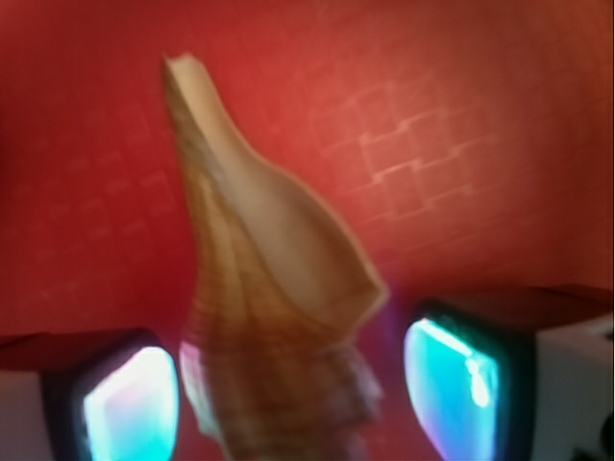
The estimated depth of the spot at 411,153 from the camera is 77 mm.
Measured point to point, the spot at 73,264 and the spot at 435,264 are 96 mm apart.
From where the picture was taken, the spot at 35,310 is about 85 mm away.
